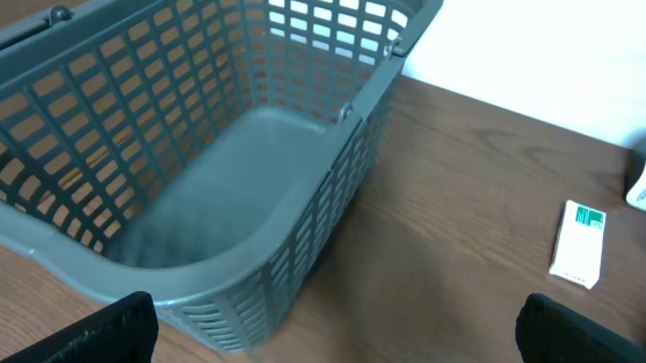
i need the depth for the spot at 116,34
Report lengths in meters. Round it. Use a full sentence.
The spot at 116,34 appears at a camera distance of 0.38 m.
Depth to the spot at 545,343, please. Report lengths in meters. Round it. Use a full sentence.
The camera sees the spot at 545,343 at a depth of 0.08 m.
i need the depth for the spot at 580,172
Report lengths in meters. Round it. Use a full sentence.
The photo places the spot at 580,172 at a depth of 0.60 m.
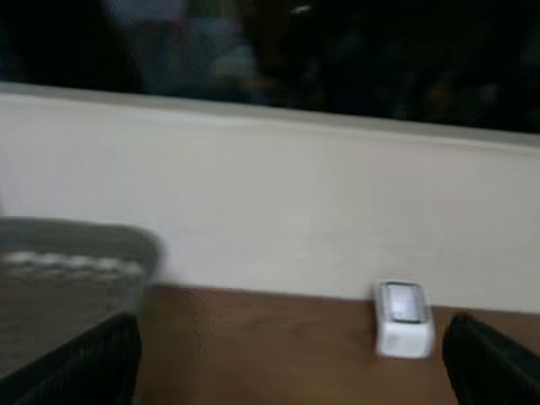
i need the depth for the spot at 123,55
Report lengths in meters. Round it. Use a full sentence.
The spot at 123,55 appears at a camera distance of 0.61 m.
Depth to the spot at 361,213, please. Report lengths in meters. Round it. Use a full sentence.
The camera sees the spot at 361,213 at a depth of 0.68 m.
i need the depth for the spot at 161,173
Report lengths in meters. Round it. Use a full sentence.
The photo places the spot at 161,173 at a depth of 0.67 m.
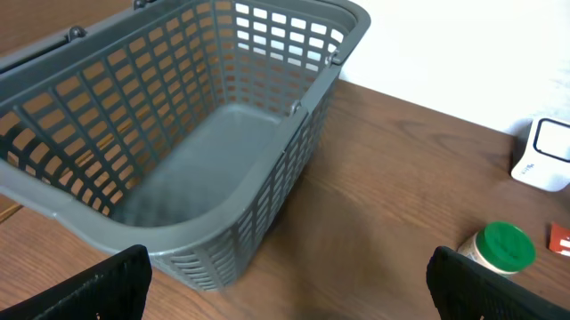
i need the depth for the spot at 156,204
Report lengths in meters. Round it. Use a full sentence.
The spot at 156,204 appears at a camera distance of 0.47 m.
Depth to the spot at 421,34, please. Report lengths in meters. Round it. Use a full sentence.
The camera sees the spot at 421,34 at a depth of 0.61 m.
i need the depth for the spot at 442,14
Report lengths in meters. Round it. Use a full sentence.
The photo places the spot at 442,14 at a depth of 0.56 m.
